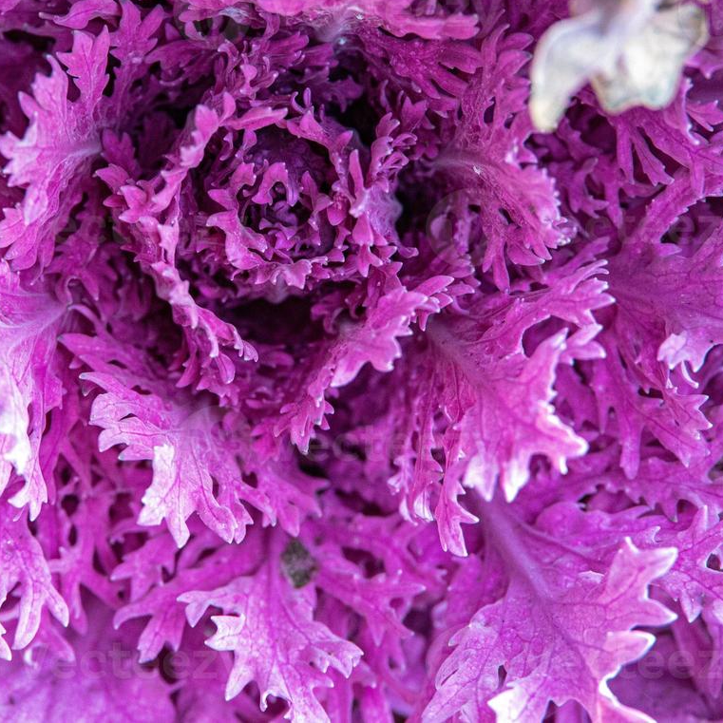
Prompt: Does the center rosette of leaves at (x=257, y=222) have a width larger than 30 millimeters? Reply YES or NO.
Response: YES

Prompt: Work out how far the center rosette of leaves at (x=257, y=222) is from the camera's viewpoint.
Response: about 309 millimeters

